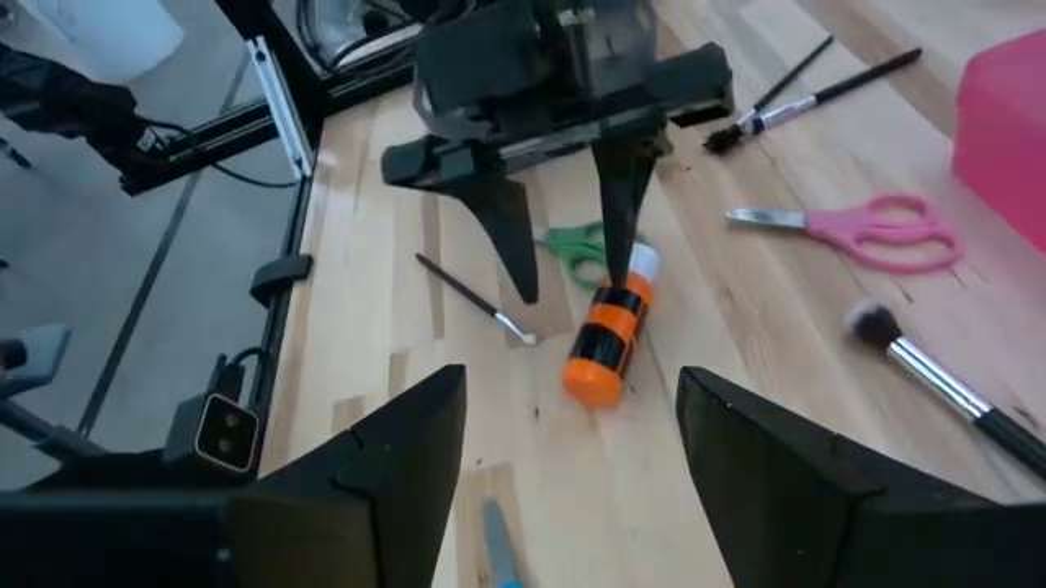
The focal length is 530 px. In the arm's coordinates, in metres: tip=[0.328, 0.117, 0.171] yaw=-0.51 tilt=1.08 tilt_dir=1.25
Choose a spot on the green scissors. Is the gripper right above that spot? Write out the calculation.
Green scissors: at (572, 242)
Spot straight below the gripper: (677, 577)
Error right in the picture ≈ -0.036 m
Error up in the picture ≈ 0.218 m
Picture right, in the arm's axes = (cos(yaw), sin(yaw)) = (cos(-0.51), sin(-0.51)) = (0.873, -0.488)
Picture up, in the arm's axes = (-sin(yaw), cos(yaw)) = (0.488, 0.873)
Move = error right * picture right + error up * picture up = -0.036 * (0.873, -0.488) + 0.218 * (0.488, 0.873) = (0.075, 0.208) m
New position = tip + move = (0.328, 0.117) + (0.075, 0.208) = (0.403, 0.325) m
Length of the move = sqrt(0.075^2 + 0.208^2) = 0.221 m
Lined up (within 0.02 m)? 0.221 >= 0.02, so no
